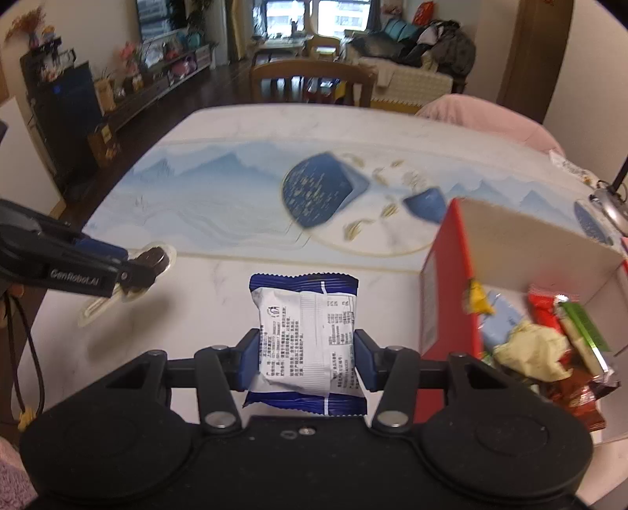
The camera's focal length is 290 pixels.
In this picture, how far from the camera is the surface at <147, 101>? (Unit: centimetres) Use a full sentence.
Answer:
From where the picture was taken, the surface at <147, 101> is about 227 centimetres away.
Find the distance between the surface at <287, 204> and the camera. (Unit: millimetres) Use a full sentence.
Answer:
In this image, the depth of the surface at <287, 204> is roughly 387 millimetres.
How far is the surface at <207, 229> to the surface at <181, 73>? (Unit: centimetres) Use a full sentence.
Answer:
The 3D distance between the surface at <207, 229> and the surface at <181, 73> comes to 362 centimetres.
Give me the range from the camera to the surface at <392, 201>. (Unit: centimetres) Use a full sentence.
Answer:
The surface at <392, 201> lies at roughly 40 centimetres from the camera.
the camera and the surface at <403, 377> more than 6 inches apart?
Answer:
No
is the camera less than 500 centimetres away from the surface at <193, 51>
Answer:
Yes
